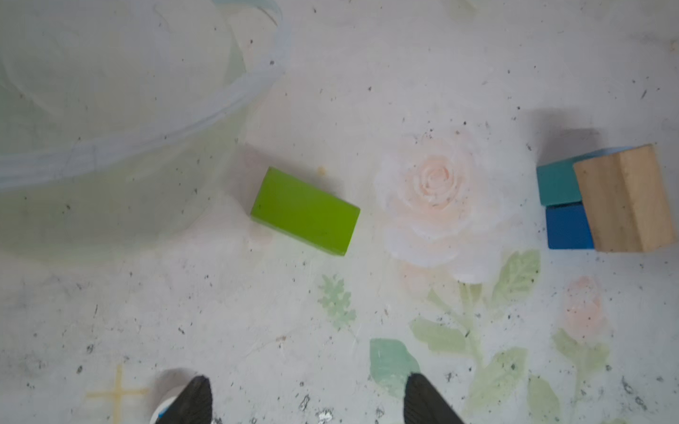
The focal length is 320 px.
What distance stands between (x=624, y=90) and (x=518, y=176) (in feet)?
0.447

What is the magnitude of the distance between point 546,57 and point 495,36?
49 mm

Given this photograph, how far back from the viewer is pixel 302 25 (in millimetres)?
230

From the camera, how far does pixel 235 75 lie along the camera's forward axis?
0.698 feet

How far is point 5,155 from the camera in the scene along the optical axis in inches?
6.71

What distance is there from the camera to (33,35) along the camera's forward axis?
181 millimetres

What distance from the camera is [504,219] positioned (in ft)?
0.848

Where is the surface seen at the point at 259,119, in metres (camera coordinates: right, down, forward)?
(-0.055, -0.059, 0.214)

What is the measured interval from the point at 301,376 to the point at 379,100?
0.617 ft

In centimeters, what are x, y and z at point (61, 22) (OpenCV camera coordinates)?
(-17.5, -11.2, 18.6)

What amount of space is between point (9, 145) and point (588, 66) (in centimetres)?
43.4

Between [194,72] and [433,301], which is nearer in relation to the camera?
[194,72]

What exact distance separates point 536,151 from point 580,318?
12.7cm

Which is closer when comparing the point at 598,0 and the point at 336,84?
the point at 336,84

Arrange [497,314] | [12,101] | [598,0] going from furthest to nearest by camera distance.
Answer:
[598,0] → [497,314] → [12,101]

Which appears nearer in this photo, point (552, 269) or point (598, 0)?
point (552, 269)

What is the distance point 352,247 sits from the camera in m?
0.223

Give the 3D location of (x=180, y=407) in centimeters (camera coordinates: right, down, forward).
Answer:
(-3.9, 4.5, 7.5)

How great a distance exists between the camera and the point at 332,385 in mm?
209

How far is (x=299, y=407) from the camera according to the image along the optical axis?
202 millimetres

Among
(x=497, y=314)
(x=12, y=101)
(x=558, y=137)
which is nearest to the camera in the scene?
(x=12, y=101)

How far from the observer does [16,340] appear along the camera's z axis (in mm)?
163

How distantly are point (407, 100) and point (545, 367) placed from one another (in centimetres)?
21.4
